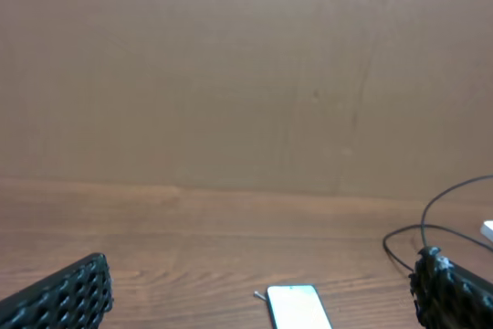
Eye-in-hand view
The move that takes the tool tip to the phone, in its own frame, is 58 mm right, 278 mm down and 203 mm forward.
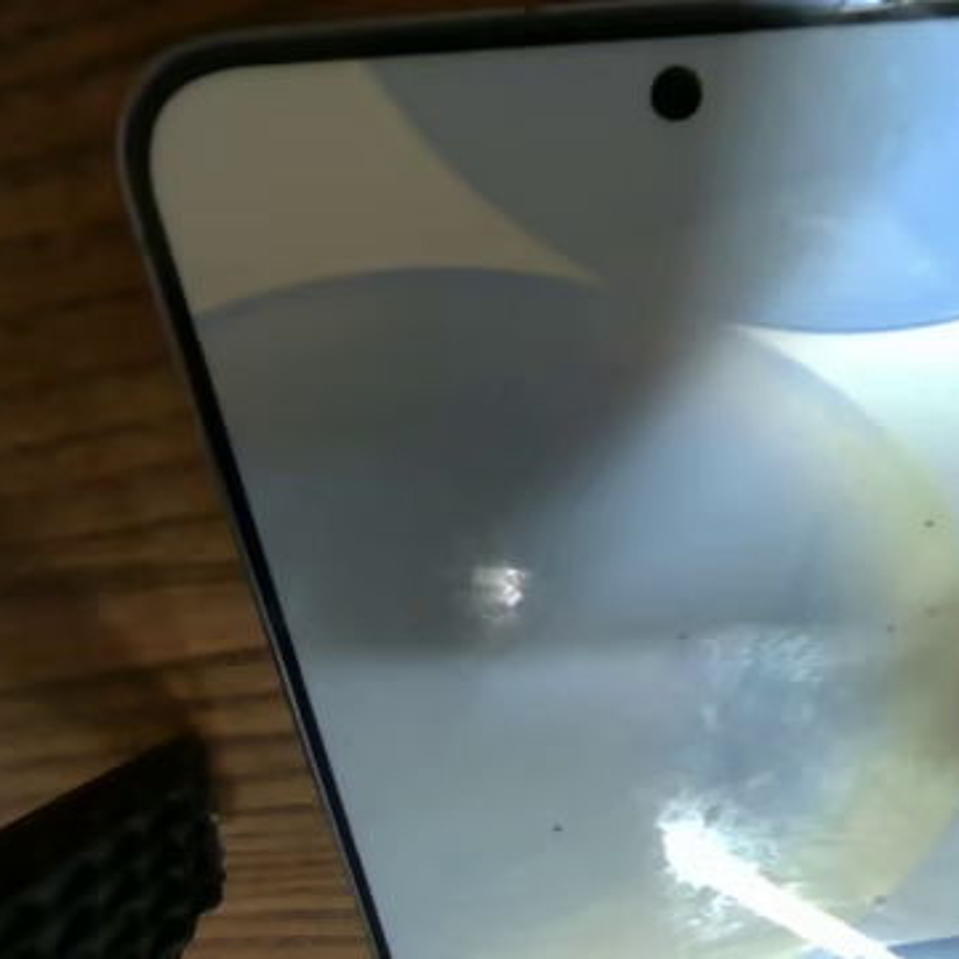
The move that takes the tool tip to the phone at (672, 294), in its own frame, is 6 mm right, 54 mm up and 1 mm forward.
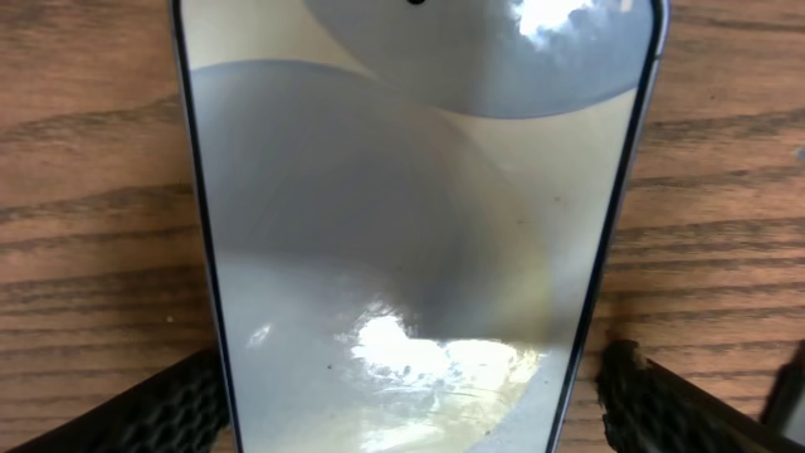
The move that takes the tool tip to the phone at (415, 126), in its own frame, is 3 mm right, 57 mm up and 1 mm back.
